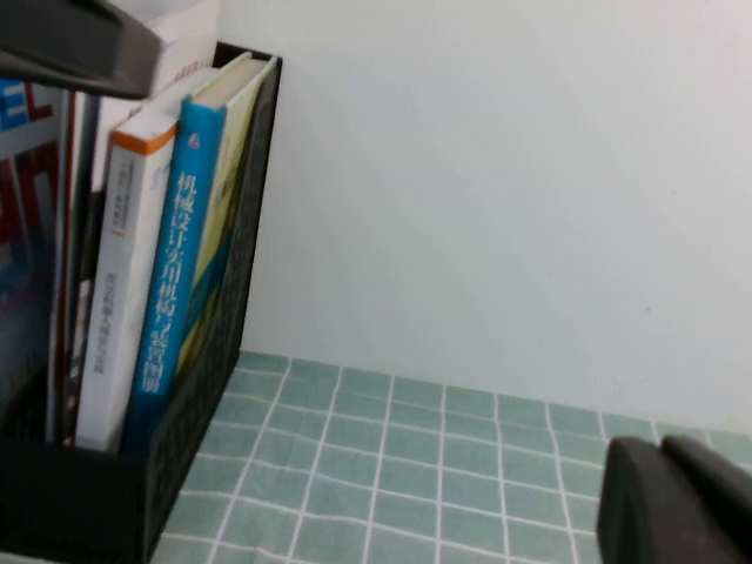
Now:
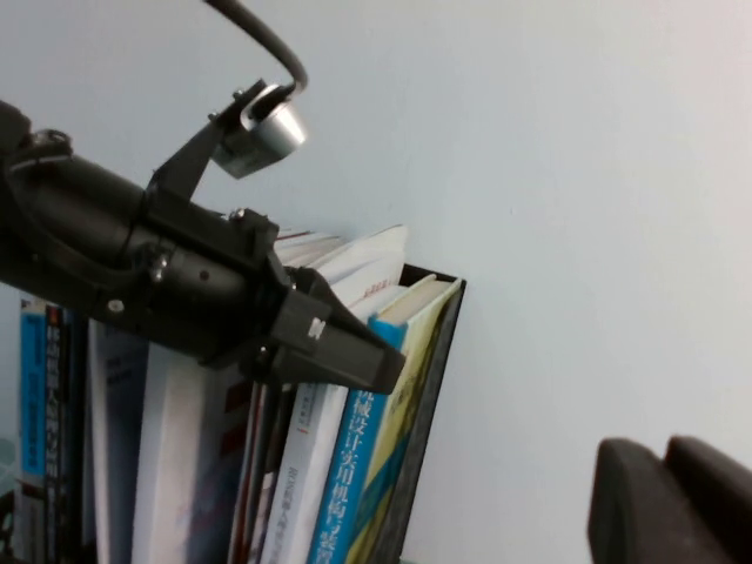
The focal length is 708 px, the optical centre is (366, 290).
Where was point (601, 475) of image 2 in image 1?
on the gripper
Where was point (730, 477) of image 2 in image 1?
on the gripper
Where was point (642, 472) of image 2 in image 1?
on the gripper
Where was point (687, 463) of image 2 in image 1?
on the gripper
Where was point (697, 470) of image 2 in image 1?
on the gripper
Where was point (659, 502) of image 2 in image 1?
on the gripper
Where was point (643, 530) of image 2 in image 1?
on the gripper
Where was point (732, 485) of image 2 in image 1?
on the gripper
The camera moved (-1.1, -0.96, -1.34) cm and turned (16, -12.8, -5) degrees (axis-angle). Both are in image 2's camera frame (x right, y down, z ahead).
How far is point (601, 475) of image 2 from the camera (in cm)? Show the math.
Same point in image 1: it moves with the camera, so can't triangulate
Depth by eye ~ 11.1 cm
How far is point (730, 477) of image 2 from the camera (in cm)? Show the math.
Same point in image 1: it moves with the camera, so can't triangulate
Depth by eye ~ 9.7 cm
